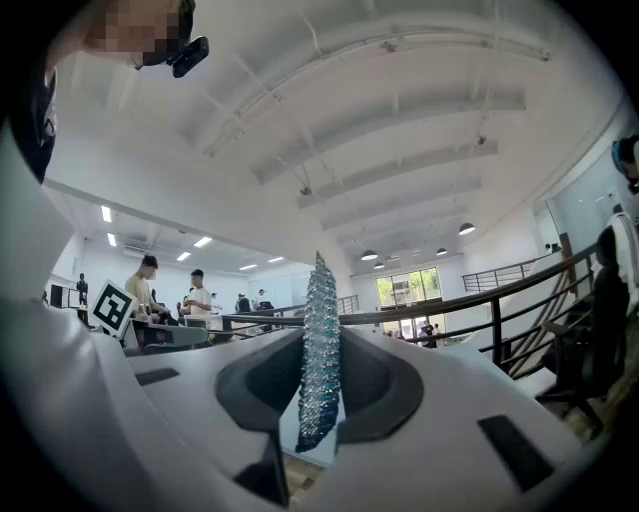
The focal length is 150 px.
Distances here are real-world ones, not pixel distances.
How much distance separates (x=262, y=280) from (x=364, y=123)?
683.6 cm

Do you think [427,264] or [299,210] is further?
[427,264]

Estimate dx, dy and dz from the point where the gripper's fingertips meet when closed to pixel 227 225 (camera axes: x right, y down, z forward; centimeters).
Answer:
(-156.8, -53.0, 213.6)

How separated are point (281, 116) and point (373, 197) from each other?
10.909ft

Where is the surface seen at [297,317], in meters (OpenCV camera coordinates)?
(-0.238, 0.611, 1.375)

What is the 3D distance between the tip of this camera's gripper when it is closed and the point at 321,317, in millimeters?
21

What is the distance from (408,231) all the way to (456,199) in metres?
2.189

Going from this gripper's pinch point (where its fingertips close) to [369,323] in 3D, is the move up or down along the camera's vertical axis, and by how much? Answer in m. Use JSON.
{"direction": "down", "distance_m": 0.485}

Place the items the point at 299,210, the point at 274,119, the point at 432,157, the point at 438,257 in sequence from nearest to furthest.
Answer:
1. the point at 274,119
2. the point at 432,157
3. the point at 299,210
4. the point at 438,257

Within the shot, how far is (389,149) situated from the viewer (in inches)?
104.80

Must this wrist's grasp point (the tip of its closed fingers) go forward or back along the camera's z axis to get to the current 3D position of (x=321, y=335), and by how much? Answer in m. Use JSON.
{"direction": "back", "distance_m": 0.021}

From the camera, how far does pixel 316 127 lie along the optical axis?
214.9cm

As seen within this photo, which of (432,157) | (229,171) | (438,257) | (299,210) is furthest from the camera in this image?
(438,257)

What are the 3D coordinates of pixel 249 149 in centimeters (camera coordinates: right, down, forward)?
(-131.7, -189.8, 224.9)

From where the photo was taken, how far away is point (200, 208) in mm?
1827

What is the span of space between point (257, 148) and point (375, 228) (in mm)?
4778

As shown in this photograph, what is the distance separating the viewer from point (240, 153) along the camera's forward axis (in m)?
2.270

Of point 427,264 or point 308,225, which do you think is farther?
point 427,264

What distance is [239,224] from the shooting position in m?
2.474

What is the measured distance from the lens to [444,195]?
3.750 meters

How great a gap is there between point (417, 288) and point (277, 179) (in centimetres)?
720.5

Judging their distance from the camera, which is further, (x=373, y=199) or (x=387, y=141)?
(x=373, y=199)

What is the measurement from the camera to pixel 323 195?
3.922 metres

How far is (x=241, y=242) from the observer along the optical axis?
2.489 metres

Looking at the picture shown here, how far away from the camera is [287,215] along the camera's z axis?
3.789 meters

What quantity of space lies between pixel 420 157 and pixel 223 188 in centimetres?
424.7

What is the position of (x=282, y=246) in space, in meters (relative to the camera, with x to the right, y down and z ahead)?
(-0.938, -0.180, 3.482)
